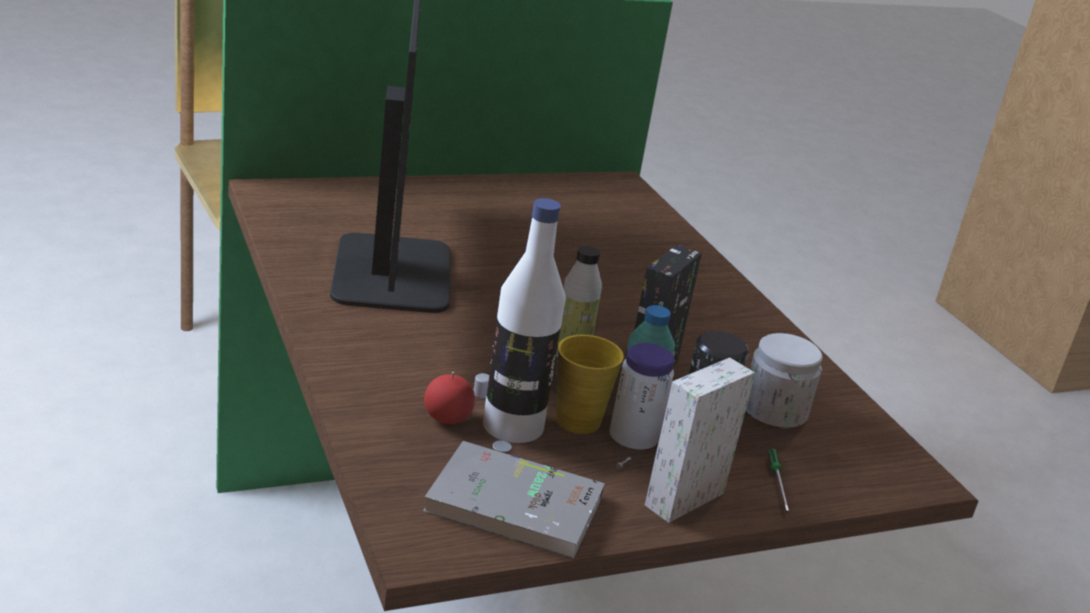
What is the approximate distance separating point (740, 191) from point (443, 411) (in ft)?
9.046

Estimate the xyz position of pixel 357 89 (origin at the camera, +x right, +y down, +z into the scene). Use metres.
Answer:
(-0.311, -0.360, 2.039)

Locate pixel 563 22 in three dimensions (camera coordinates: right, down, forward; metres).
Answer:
(0.032, -0.490, 2.115)

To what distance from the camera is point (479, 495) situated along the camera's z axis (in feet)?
4.441

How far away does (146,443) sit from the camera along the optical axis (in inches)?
96.16

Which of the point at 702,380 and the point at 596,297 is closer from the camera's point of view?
the point at 702,380

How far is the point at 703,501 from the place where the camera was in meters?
1.426

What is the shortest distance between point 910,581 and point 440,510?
137.9cm

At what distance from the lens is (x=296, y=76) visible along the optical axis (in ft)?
6.527

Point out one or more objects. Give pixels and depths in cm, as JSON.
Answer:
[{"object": "box", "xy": [698, 438], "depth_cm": 135.0}, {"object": "book", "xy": [515, 499], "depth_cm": 135.7}]

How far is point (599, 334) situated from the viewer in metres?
1.751

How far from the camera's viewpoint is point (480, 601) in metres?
2.179

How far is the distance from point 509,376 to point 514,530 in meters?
0.201

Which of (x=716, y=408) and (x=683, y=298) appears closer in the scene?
(x=716, y=408)

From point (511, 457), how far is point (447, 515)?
0.120 m

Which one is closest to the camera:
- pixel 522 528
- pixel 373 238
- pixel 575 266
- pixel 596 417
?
pixel 522 528

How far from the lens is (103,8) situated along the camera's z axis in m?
4.831

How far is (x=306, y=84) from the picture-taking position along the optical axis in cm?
200.2
